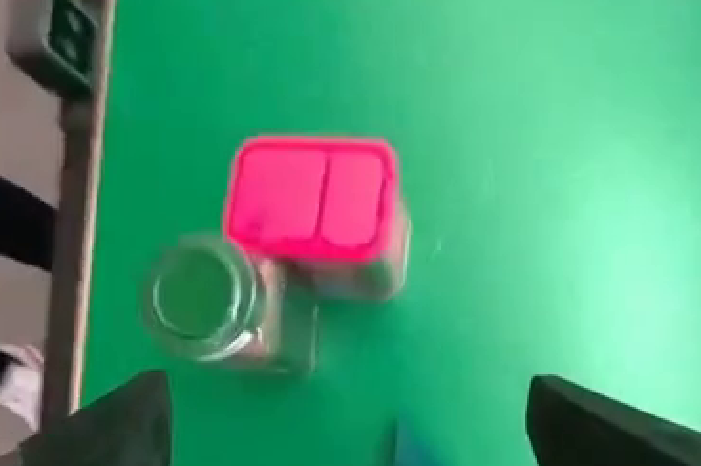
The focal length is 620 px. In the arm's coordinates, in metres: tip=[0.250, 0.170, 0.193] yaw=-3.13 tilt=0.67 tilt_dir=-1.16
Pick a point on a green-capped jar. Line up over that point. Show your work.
Green-capped jar: pixel (232, 314)
Going straight down, the gripper lands at: (443, 431)
Error right in the image ≈ -0.062 m
Error up in the image ≈ 0.037 m
Image right, in the arm's axes = (cos(yaw), sin(yaw)) = (cos(-3.13), sin(-3.13)) = (-1.000, -0.012)
Image up, in the arm's axes = (-sin(yaw), cos(yaw)) = (0.012, -1.000)
Move = error right × image right + error up × image up = -0.062 × (-1.000, -0.012) + 0.037 × (0.012, -1.000) = (0.062, -0.036) m
Goal = tip + move = (0.250, 0.170) + (0.062, -0.036) = (0.312, 0.134) m
Distance to move = √(0.062² + (-0.036)²) = 0.072 m
Lined up before the move (within 0.02 m)? 0.072 ≥ 0.02, so no
